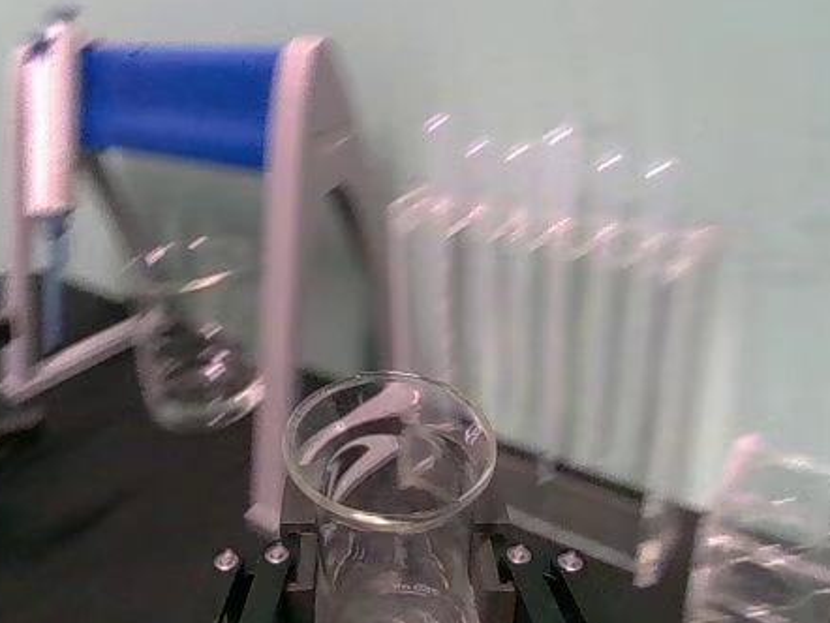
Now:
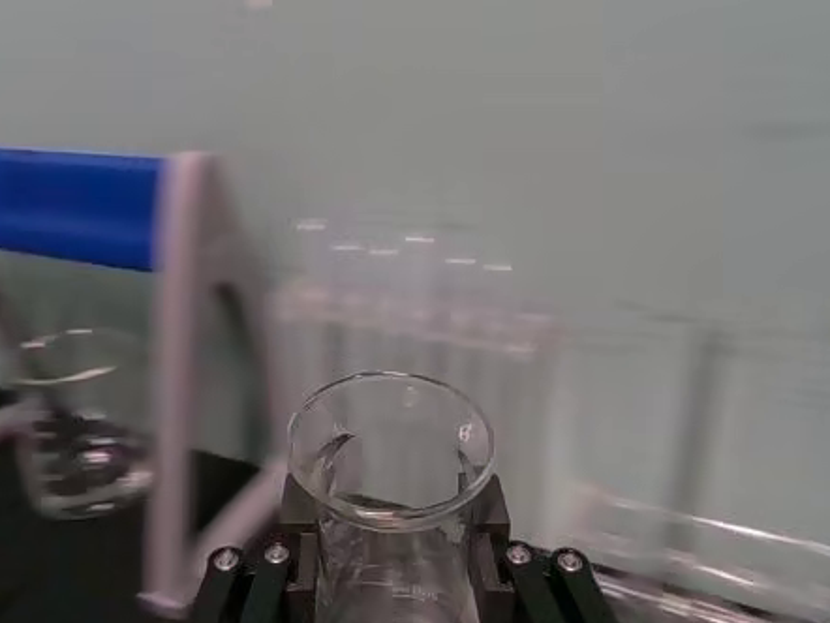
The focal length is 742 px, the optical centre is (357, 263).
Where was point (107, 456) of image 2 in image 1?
[221, 371]
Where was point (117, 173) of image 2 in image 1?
[229, 66]
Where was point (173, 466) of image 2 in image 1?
[280, 382]
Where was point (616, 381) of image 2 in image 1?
[797, 317]
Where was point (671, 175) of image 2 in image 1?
out of view
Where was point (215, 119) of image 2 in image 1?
[337, 11]
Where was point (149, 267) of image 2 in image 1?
[260, 167]
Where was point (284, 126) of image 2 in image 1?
[412, 16]
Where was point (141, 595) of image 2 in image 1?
[247, 511]
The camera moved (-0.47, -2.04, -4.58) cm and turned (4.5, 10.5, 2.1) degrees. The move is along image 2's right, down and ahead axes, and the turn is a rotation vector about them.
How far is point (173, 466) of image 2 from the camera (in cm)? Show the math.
In image 1: (280, 382)
Lens distortion: small
Corrected for the turn = (280, 382) rotated by (-4.5, -10.5, -2.1) degrees = (142, 454)
Parallax in x = 142 - 173 = -31 px
Pixels from centre = 142 - 357 = -215 px
Depth = (focal length * move right - pixels from centre * move ahead) / parallax = (742 * (-0.47) - (-215) * (-4.58)) / (-31) = (-348.74 - 984.7) / (-31) = -1333.44 / (-31) = 43.0 cm
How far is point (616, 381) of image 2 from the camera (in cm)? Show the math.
In image 1: (797, 317)
Lens distortion: small
Corrected for the turn = (797, 317) rotated by (-4.5, -10.5, -2.1) degrees = (635, 356)
Parallax in y = 356 - 381 = -25 px
Pixels from centre = 356 - 263 = 93 px
Depth = (focal length * move down - pixels from centre * move ahead) / parallax = (742 * (-2.04) - 93 * (-4.58)) / (-25) = (-1513.68 - (-425.94)) / (-25) = -1087.74 / (-25) = 43.5 cm
